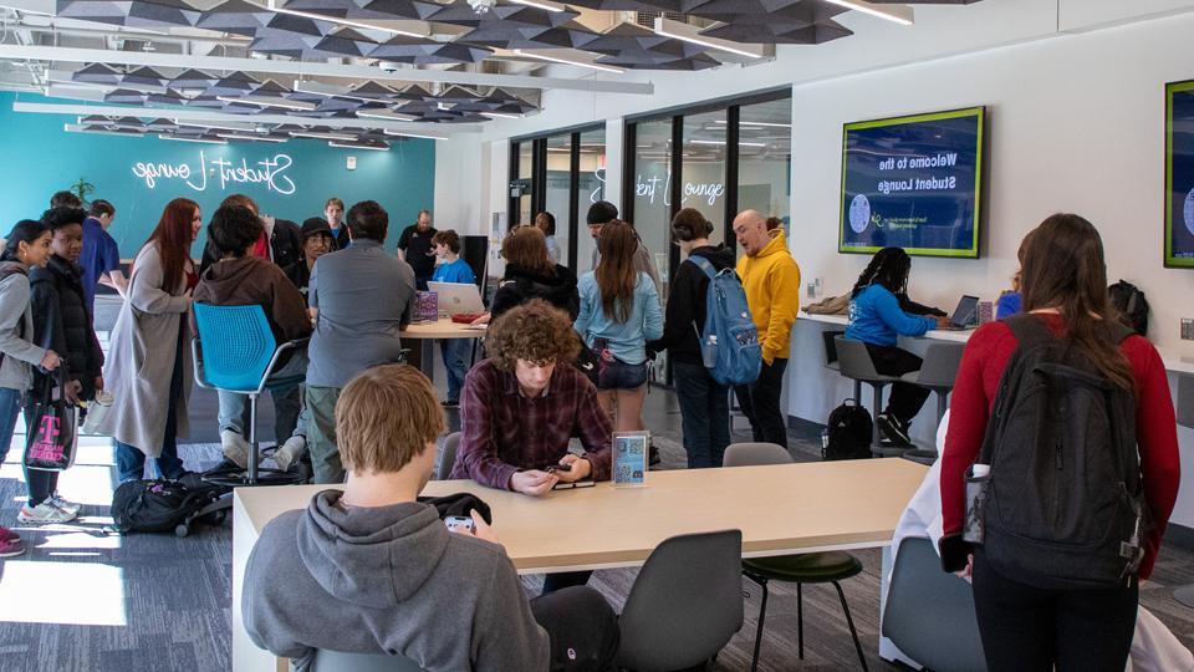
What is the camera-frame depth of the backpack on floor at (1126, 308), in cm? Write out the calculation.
Edges: (1116, 282), (1146, 335)
Real span across the line of sight ~ 32.1 cm
Span in the image = sqrt((1146 - 1116)**2 + (335 - 282)**2) = 61 px
Focal length ~ 1160 px
Distance from the camera = focal length * real span / span in the image = 1160 * 32.1 / 61 = 610.4 cm
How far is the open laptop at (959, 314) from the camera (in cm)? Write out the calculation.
Edges: (977, 296), (952, 329)
Real span across the line of sight ~ 25.6 cm
Span in the image = sqrt((977 - 952)**2 + (329 - 296)**2) = 41 px
Distance from the camera = focal length * real span / span in the image = 1160 * 25.6 / 41 = 724.3 cm
